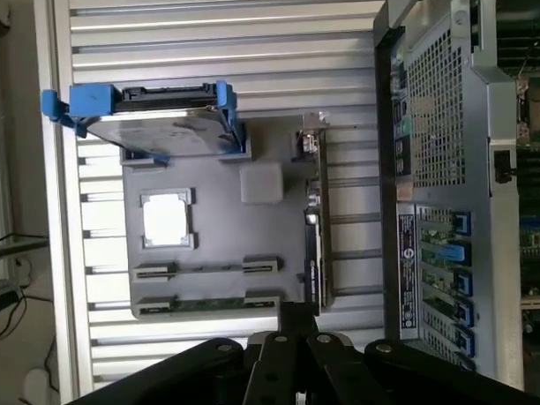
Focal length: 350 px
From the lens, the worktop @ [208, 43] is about 38 cm away.
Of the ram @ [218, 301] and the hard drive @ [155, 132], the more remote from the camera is the ram.
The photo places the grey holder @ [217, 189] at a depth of 37 cm.
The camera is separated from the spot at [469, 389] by 8 cm.
